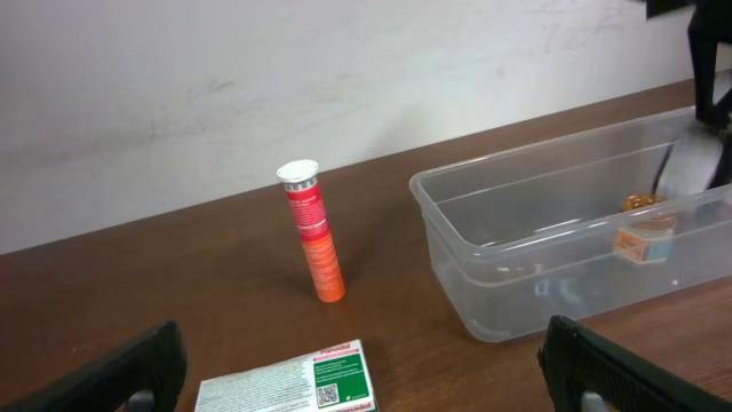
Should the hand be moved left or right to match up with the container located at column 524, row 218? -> Pretty sure it's right.
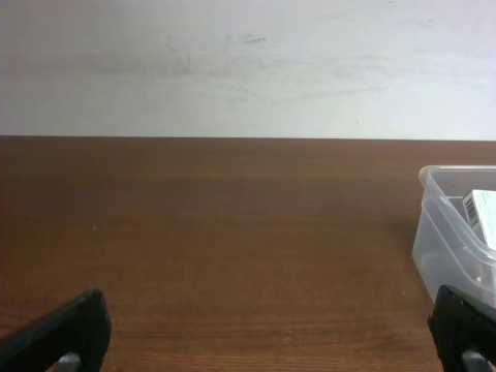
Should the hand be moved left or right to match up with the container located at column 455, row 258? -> Pretty sure it's right.
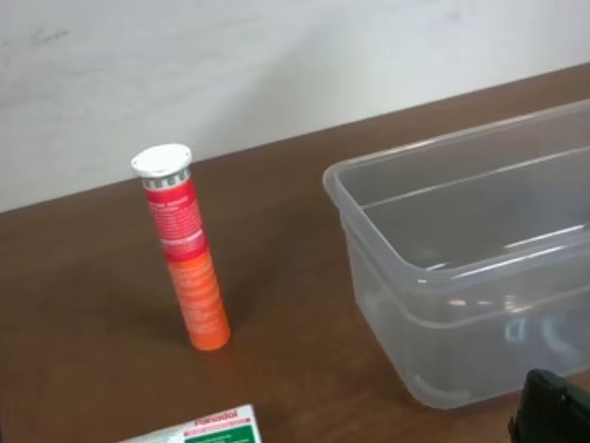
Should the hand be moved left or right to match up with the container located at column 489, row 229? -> Pretty sure it's right.
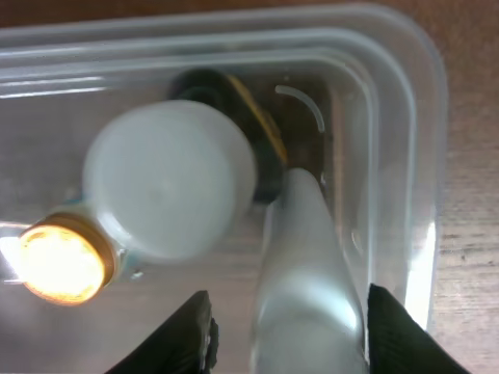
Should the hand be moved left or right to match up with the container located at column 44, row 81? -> Pretty sure it's left.
